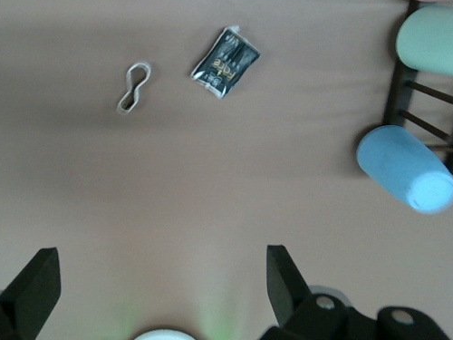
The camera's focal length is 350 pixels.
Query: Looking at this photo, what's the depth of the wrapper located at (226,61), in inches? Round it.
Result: About 17 inches from the camera.
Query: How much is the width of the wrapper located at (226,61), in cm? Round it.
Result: Close to 5 centimeters.
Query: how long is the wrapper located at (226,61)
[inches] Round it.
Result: Somewhere around 3 inches.
